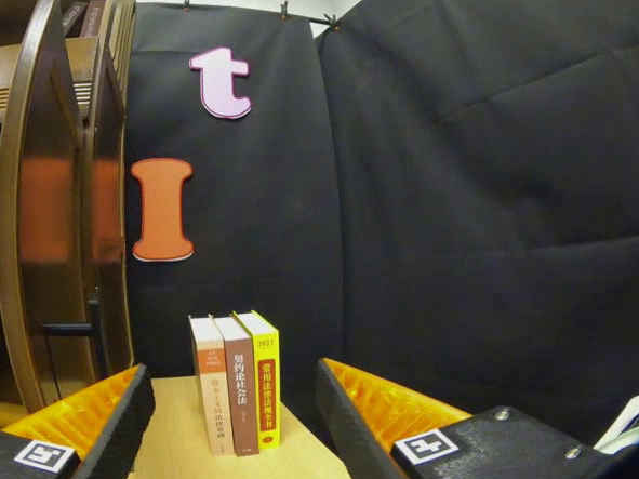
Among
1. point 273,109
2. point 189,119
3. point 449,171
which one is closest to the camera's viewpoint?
point 449,171

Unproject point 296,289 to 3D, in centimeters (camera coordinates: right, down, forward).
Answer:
(-6.6, 17.6, 106.8)

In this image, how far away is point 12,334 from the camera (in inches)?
3.99

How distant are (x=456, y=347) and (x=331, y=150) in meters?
0.784

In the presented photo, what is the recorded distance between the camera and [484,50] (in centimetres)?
65.1

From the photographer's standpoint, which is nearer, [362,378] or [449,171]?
[362,378]

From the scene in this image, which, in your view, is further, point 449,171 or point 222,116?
point 222,116

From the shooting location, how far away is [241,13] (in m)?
1.026

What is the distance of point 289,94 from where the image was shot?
1068 mm

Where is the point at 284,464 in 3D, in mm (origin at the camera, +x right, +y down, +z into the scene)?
(-24, 444, 482)

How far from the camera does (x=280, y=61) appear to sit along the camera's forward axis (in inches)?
42.10

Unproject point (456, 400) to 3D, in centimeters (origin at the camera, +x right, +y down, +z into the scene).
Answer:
(37.7, 46.0, 74.7)

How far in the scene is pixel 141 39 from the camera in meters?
0.828

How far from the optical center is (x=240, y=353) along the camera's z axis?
0.478 meters

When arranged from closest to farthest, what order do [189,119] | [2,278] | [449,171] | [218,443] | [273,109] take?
[2,278]
[218,443]
[449,171]
[189,119]
[273,109]

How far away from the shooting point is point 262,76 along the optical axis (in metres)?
1.031

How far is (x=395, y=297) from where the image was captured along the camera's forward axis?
3.205 ft

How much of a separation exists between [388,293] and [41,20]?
101.1cm

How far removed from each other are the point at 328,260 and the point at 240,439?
27.87 inches

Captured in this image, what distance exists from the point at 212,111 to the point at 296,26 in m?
0.602

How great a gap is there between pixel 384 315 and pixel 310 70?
3.163 ft

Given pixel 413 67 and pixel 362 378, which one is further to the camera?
pixel 413 67

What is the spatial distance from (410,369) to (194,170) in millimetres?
898
